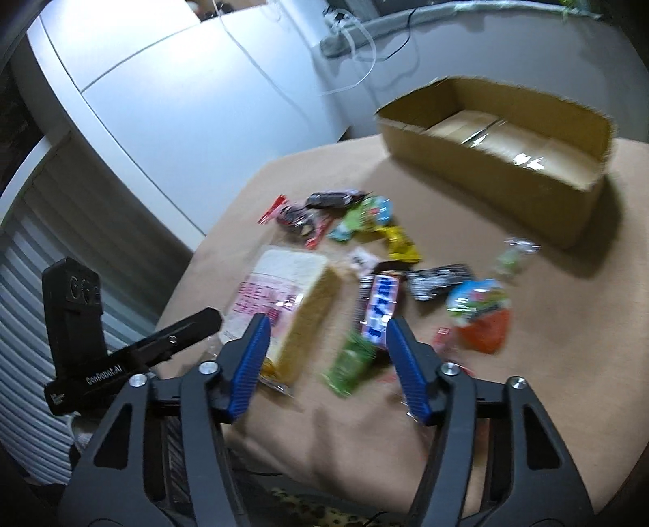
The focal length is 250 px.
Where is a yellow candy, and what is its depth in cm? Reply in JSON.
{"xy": [400, 243], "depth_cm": 19.6}
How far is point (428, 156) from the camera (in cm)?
22.2
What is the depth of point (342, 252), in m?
0.241
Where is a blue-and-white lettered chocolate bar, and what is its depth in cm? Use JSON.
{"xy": [381, 308], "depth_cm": 16.2}
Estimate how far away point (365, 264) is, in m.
0.204
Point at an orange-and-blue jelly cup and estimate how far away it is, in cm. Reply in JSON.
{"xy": [481, 316], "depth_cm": 12.7}
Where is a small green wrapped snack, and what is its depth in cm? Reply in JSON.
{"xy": [349, 365], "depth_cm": 15.3}
